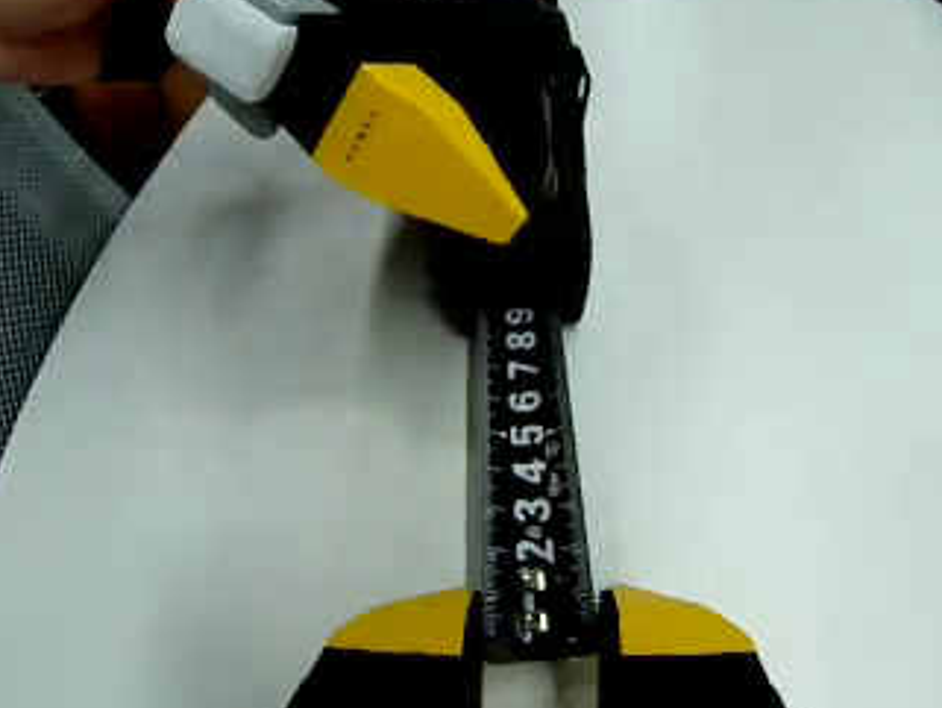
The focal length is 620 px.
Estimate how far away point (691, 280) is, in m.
0.198
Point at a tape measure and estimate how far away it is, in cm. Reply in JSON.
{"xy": [529, 562], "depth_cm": 11.3}
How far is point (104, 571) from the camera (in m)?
0.133
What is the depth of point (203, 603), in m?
0.129
